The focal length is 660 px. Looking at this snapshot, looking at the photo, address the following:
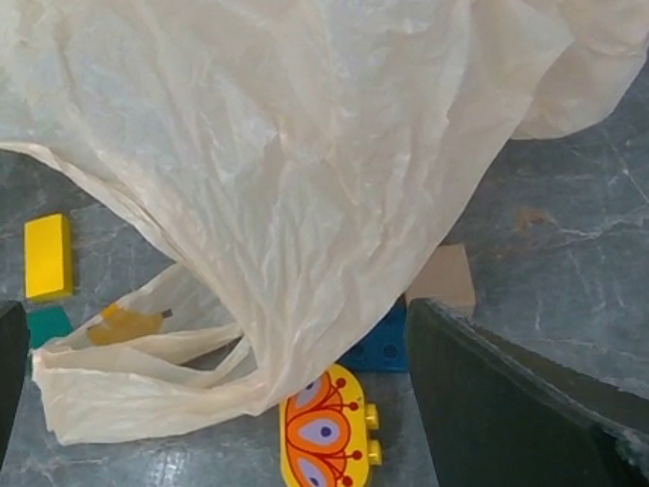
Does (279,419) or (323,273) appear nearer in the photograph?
(323,273)

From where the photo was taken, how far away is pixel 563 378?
0.103m

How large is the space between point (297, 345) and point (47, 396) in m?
0.130

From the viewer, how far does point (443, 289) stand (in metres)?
0.317

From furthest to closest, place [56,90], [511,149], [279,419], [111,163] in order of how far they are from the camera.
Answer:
1. [511,149]
2. [279,419]
3. [56,90]
4. [111,163]

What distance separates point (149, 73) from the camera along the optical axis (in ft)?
0.852

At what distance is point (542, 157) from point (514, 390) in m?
0.289

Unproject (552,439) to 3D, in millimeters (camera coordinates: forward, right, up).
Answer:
(90, 29, -25)

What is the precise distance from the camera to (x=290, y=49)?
246 mm

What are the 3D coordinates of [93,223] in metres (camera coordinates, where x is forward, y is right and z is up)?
(0.386, -0.142, 0.012)

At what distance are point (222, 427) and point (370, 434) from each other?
7.5 centimetres

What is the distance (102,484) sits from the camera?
0.329 metres

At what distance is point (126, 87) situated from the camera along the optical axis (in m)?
0.261

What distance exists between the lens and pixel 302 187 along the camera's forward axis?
24.1cm

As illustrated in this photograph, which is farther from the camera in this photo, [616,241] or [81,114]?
[616,241]

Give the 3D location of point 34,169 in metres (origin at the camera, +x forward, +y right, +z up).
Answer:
(0.409, -0.192, 0.049)

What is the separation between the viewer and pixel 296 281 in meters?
0.251

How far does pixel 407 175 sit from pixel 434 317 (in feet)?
0.340

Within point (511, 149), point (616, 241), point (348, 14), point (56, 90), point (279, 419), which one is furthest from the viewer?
point (511, 149)

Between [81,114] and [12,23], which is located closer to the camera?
[81,114]

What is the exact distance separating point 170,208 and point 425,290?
0.134m

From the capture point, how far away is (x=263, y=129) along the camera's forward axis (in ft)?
0.792

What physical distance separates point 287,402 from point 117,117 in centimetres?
14.7
